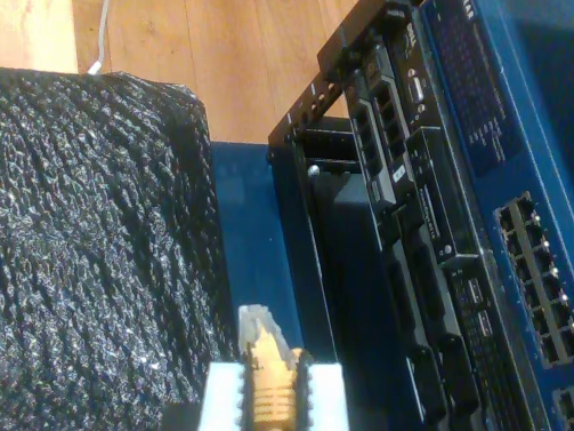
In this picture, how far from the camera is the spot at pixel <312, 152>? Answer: 623 millimeters
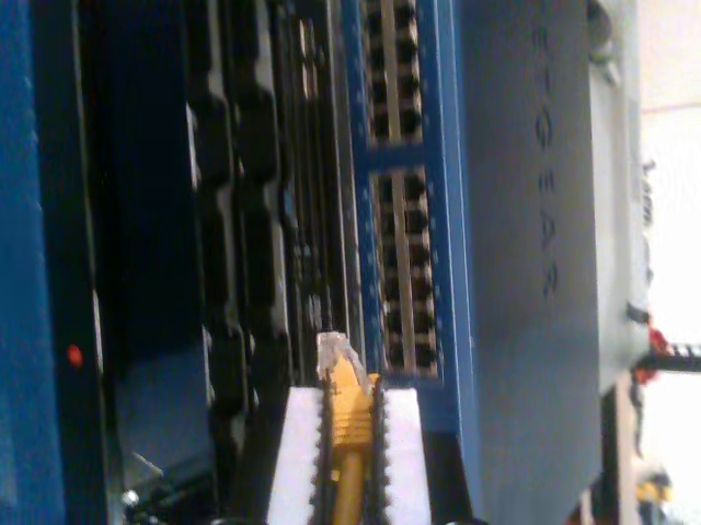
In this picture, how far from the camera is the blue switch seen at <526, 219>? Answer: 335 millimeters
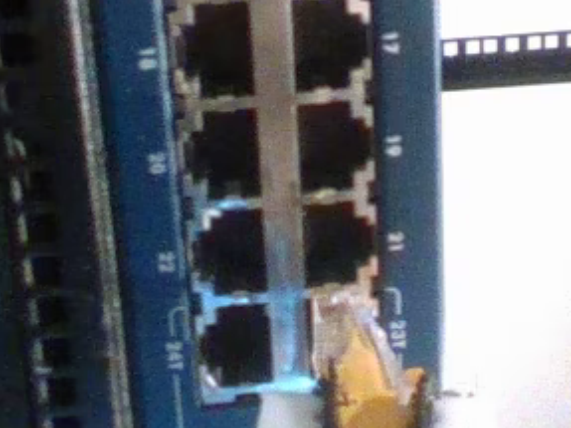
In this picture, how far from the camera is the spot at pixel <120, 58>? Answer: 153 millimeters
